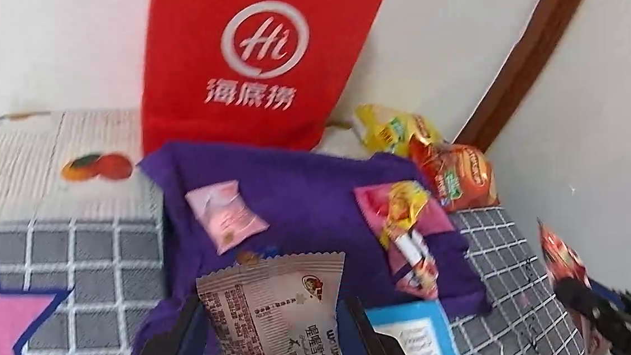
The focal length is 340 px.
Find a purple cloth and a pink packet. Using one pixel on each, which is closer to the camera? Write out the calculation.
Purple cloth: at (300, 193), depth ≈ 38.7 cm
Pink packet: at (220, 209), depth ≈ 32.2 cm
Compare the depths: 32.2 < 38.7
Closer: pink packet
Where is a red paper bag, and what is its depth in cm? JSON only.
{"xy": [260, 19], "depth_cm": 27.8}
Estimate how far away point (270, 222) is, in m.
0.349
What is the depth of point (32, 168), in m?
0.310
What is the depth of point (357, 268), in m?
0.342
